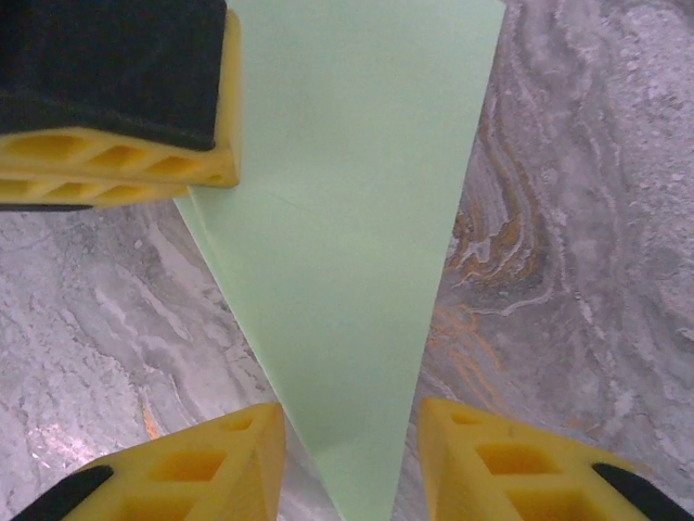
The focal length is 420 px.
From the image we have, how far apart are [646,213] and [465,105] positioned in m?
0.08

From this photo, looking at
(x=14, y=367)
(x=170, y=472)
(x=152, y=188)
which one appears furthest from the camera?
(x=14, y=367)

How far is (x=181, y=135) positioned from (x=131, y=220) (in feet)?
0.25

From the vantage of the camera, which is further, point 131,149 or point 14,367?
point 14,367

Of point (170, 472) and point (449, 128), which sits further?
point (449, 128)

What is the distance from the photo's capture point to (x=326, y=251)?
0.14 m

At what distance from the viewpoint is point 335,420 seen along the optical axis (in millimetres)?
131

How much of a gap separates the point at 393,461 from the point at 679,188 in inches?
5.56

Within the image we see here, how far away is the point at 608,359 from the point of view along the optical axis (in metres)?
0.14

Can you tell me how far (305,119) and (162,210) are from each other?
0.185 feet

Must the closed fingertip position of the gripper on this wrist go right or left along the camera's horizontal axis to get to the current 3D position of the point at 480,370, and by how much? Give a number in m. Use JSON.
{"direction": "right", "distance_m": 0.042}

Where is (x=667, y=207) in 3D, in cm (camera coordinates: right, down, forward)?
(11.6, -1.9, 15.2)

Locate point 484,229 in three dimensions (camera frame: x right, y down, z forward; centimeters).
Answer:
(4.7, -1.1, 14.6)

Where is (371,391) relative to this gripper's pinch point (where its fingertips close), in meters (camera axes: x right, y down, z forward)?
(0.006, 0.005, 0.040)

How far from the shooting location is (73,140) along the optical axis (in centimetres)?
7.1

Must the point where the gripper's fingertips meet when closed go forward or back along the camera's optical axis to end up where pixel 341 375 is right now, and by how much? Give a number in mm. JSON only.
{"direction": "forward", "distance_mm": 39}

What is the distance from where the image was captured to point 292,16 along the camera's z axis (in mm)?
150

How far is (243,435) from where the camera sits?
0.07 m

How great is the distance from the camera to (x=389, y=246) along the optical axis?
0.14 metres

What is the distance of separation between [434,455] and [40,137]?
88 mm

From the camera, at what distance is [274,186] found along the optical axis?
0.458ft

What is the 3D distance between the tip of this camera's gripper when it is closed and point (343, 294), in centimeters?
5.0

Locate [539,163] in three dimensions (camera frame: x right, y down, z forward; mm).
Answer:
(69, -35, 151)

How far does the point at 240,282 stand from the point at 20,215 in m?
0.07

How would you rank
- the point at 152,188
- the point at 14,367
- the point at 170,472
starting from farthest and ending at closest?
the point at 14,367
the point at 152,188
the point at 170,472

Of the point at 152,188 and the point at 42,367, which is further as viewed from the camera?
the point at 42,367

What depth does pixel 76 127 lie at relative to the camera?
2.39 inches
